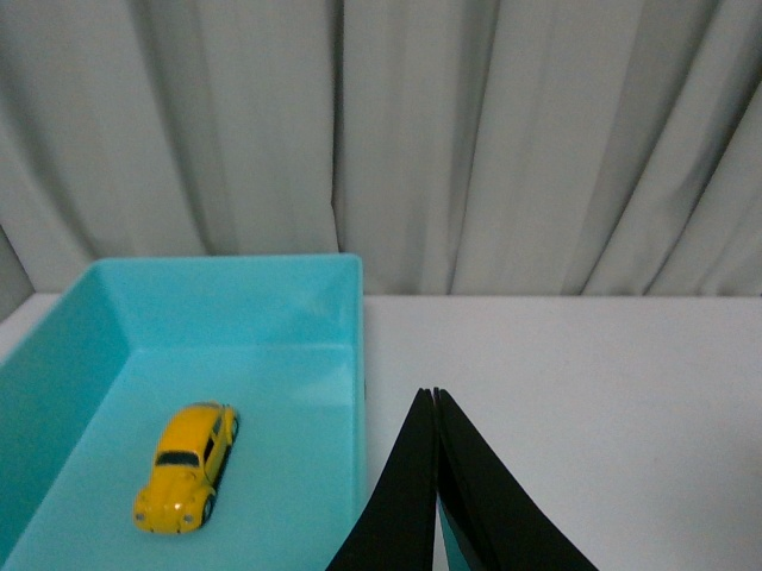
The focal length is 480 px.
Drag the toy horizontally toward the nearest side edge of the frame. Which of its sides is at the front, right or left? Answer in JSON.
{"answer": "left"}
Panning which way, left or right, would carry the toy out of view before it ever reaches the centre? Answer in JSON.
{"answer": "right"}
